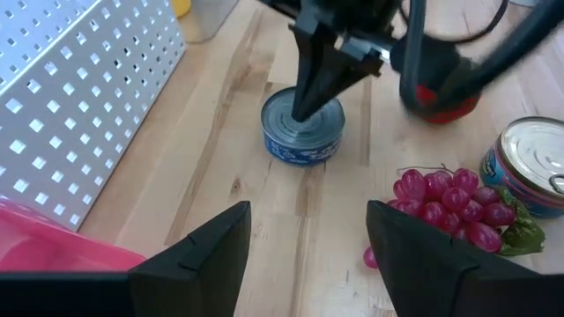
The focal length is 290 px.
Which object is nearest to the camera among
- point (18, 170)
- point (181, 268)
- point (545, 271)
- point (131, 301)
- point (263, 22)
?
point (131, 301)

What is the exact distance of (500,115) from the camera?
0.32 metres

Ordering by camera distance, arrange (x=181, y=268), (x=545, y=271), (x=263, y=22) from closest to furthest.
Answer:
(x=181, y=268), (x=545, y=271), (x=263, y=22)

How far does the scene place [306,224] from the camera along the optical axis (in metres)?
0.26

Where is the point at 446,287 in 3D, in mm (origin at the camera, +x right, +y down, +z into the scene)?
(36, 28, 64)

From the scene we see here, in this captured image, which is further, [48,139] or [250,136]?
[250,136]

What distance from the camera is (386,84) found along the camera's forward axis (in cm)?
35.5

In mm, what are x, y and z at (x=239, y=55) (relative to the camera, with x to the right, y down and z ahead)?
(-63, -147, 399)

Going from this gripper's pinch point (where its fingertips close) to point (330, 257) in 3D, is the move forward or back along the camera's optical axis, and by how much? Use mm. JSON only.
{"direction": "forward", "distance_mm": 128}

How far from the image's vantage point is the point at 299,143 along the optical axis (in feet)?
0.87

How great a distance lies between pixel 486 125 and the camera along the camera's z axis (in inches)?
12.29

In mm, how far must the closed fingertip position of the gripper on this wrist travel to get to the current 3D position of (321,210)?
157

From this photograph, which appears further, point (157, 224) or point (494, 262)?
point (157, 224)

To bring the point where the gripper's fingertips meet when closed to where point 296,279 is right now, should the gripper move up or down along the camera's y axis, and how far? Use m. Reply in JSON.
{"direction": "down", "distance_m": 0.076}

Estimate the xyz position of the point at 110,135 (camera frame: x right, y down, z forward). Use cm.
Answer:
(-17.3, -2.6, 28.2)

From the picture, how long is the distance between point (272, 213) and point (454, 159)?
0.19m

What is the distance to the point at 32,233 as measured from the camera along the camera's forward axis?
0.791 ft

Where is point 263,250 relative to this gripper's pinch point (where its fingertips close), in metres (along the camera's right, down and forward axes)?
(-0.028, 0.057, 0.134)

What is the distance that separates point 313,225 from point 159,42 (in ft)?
0.92

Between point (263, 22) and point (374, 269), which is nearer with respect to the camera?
point (374, 269)

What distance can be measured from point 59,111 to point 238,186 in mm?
158

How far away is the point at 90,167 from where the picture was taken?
26.1cm

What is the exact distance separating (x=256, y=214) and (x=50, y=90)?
0.19m

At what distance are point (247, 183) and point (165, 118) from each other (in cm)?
13.7

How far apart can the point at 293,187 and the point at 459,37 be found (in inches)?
13.45

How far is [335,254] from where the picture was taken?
23.9cm

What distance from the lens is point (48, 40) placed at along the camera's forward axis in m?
0.35
